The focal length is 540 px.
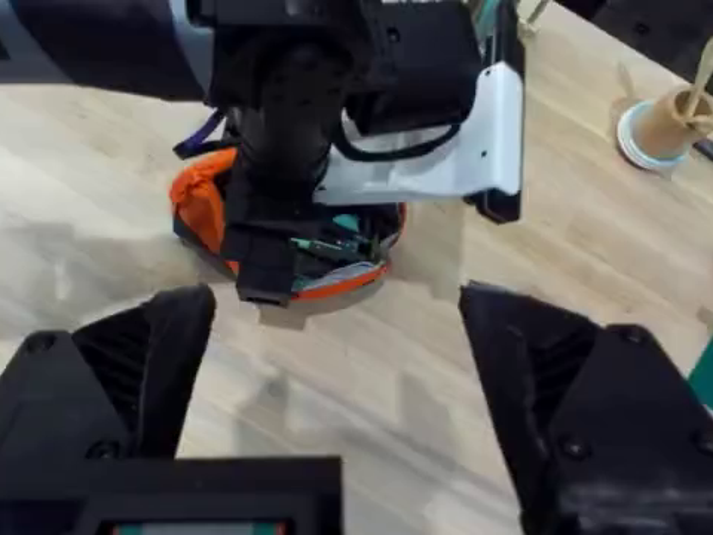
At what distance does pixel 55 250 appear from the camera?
49.5 cm

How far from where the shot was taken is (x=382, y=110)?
0.917 feet

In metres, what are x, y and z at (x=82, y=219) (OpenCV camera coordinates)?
(-0.261, -0.046, 0.505)

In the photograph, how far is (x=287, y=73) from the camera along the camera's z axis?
229mm

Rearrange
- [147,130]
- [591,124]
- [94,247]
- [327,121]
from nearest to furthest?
[327,121], [94,247], [147,130], [591,124]

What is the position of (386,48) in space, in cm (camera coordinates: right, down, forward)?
(1.4, -10.6, 26.1)

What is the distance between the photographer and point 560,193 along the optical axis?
0.606 meters

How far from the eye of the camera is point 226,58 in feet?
0.707

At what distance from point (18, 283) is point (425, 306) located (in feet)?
1.258

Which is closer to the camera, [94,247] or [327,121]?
[327,121]

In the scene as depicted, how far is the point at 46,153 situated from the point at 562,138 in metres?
0.544

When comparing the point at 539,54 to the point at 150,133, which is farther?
the point at 539,54

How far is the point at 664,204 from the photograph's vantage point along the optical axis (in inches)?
24.71

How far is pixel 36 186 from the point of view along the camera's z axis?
1.653 feet

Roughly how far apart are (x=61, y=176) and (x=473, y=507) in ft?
1.644

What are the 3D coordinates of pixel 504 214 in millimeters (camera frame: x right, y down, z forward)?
(86, -31, 320)

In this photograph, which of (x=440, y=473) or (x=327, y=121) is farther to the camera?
(x=440, y=473)

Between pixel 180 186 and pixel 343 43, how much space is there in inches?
10.92

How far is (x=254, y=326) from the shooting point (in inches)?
20.23

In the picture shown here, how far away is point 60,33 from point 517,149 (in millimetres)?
241

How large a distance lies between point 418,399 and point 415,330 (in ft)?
0.215

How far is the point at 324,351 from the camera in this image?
0.521m

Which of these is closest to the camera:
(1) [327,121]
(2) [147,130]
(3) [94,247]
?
(1) [327,121]
